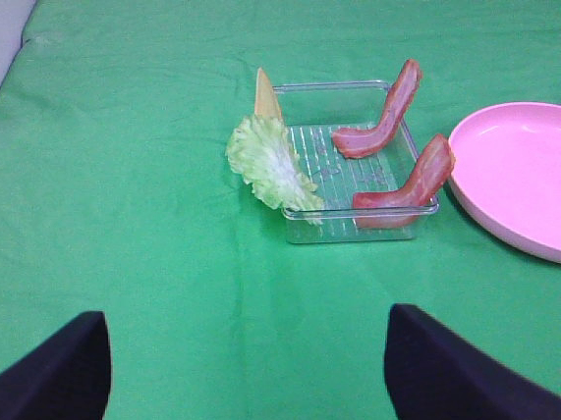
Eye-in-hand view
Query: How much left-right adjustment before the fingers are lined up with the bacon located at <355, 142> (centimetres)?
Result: Close to 12.7 cm to the right.
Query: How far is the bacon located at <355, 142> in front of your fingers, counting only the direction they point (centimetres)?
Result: Roughly 42.1 cm ahead of the tips.
